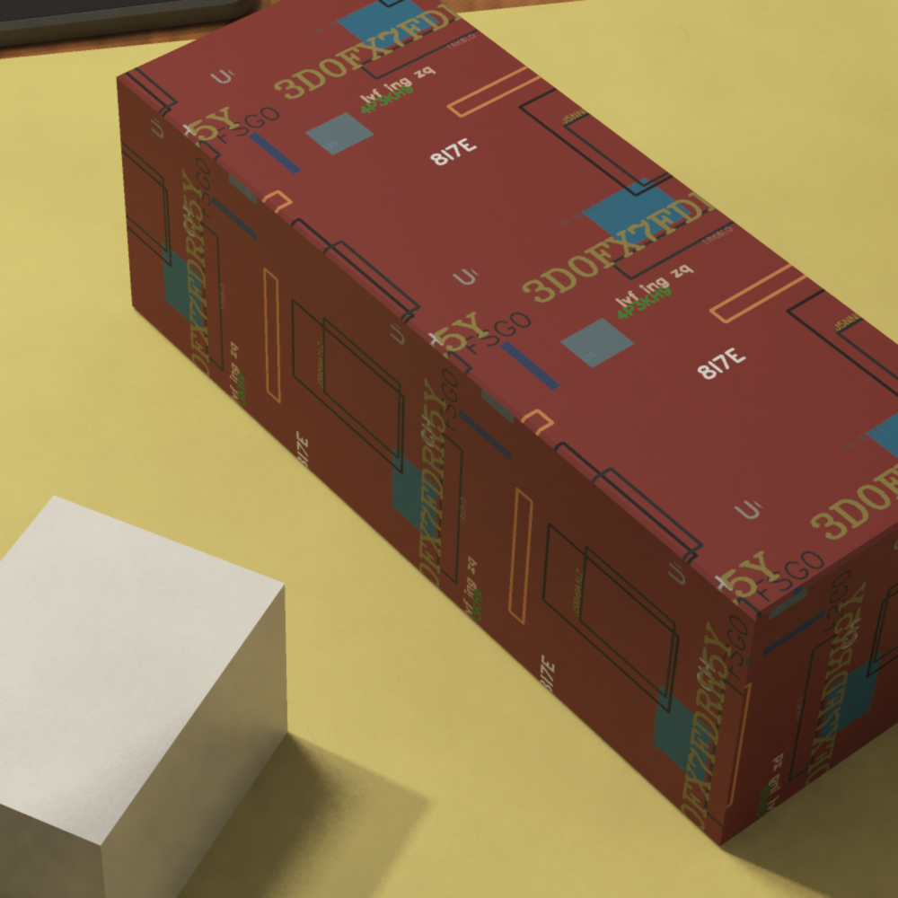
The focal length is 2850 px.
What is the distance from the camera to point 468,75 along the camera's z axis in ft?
2.06

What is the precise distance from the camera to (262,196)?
23.52 inches

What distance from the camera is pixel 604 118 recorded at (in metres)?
0.73

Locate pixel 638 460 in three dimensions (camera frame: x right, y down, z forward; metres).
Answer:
(0.036, 0.002, 0.546)

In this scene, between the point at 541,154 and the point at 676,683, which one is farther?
the point at 541,154

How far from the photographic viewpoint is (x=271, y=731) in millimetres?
576

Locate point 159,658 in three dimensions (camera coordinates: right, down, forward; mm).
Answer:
(-55, 40, 539)

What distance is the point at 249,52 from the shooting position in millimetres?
631

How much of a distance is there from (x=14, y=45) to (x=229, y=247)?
152 millimetres

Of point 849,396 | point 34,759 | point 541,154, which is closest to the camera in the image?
point 34,759

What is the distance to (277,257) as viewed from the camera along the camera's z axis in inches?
23.75

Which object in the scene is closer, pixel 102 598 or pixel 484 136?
pixel 102 598

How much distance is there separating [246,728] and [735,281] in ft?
0.44

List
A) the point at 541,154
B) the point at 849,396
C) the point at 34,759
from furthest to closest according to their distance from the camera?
the point at 541,154, the point at 849,396, the point at 34,759

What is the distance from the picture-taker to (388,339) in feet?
1.91

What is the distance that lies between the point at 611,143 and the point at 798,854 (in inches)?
6.18

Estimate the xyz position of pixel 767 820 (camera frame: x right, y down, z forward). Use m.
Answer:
(0.064, 0.075, 0.573)

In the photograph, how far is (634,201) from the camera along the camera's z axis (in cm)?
59.9

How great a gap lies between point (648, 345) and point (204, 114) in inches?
4.57

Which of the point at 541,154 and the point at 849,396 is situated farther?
the point at 541,154

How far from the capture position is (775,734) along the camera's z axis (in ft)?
1.82

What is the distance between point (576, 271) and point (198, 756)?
12.7 centimetres

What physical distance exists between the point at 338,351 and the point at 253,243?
31 mm
